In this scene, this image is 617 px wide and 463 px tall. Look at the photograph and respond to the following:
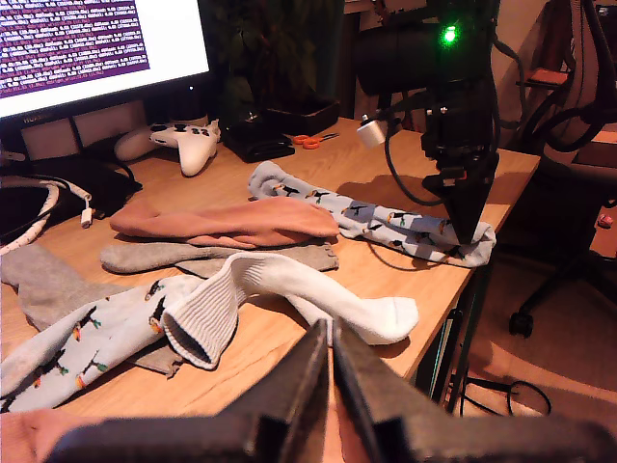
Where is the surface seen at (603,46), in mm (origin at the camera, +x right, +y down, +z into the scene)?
(697, -460, 1054)

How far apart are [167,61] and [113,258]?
32.4cm

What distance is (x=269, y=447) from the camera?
0.199ft

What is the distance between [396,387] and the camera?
0.293 feet

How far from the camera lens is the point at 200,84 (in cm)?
67.5

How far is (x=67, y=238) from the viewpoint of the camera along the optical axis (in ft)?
1.643

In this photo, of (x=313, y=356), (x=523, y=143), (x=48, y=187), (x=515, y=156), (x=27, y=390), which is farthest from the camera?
(x=523, y=143)

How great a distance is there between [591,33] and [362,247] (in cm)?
102.1

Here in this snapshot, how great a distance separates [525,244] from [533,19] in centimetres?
94.6

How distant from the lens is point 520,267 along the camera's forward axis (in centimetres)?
172.9

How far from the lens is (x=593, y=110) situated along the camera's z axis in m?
1.119

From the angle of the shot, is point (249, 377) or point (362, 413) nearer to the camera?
point (362, 413)

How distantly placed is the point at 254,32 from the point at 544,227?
4.724 ft

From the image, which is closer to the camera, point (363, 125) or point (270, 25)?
point (363, 125)

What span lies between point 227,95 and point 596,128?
0.957 metres

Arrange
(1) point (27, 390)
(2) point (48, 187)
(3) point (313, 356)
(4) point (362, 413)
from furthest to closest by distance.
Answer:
(2) point (48, 187) > (1) point (27, 390) > (3) point (313, 356) > (4) point (362, 413)

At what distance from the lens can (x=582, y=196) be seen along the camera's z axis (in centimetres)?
132.1

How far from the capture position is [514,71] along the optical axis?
1933mm

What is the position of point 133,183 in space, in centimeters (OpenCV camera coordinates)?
(-25.3, -7.4, 61.1)

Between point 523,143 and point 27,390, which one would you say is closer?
point 27,390

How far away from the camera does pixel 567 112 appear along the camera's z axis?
122.7cm

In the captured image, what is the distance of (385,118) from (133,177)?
38.0 cm

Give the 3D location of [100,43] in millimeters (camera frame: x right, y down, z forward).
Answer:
(-265, -239, 542)
